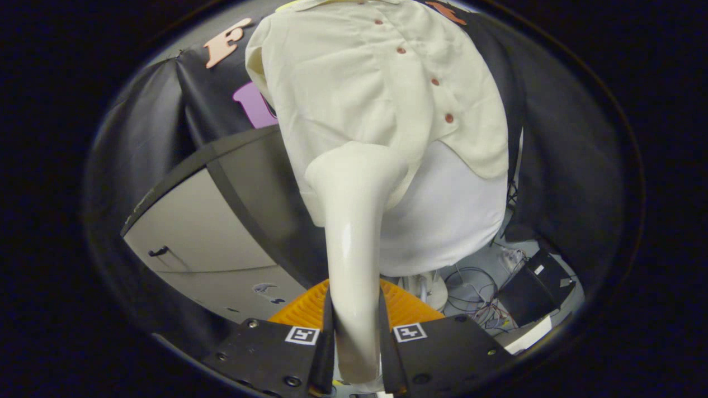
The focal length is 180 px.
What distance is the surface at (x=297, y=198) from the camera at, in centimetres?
27.5 centimeters
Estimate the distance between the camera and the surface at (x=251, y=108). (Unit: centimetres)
50.1 centimeters
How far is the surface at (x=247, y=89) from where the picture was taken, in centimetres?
44.7 centimeters
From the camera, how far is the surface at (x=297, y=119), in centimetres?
21.4 centimeters
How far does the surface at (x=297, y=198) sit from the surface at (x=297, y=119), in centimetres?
13.5 centimeters
